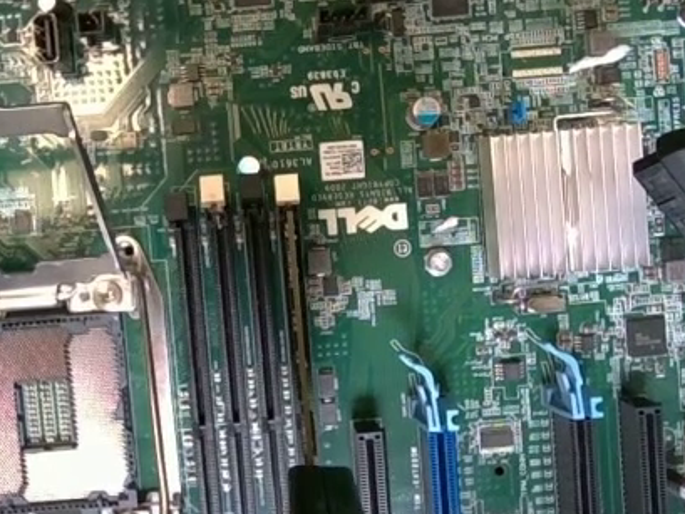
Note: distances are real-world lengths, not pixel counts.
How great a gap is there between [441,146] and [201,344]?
93 mm

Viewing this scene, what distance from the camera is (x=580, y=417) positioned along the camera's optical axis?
196mm

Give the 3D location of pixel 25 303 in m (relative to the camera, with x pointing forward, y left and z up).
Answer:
(0.187, 0.094, -0.014)

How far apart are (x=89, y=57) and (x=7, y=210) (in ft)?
0.172

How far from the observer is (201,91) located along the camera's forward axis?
7.61 inches

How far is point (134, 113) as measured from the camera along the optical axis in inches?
7.54

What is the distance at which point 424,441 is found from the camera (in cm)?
20.7

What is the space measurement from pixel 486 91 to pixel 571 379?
3.45 inches

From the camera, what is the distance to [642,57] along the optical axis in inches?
8.14

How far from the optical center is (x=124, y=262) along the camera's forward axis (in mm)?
192

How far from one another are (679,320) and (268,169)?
134mm

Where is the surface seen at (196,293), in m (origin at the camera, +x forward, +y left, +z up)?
(0.194, 0.044, -0.011)

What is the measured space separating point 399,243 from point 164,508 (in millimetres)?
107

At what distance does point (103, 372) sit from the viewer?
19.4cm

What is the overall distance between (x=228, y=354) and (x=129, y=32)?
101 millimetres

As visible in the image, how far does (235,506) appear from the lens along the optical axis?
20.0cm

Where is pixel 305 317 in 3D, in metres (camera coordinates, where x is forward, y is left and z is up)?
(0.199, 0.011, -0.018)

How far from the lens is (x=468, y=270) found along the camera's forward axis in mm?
205
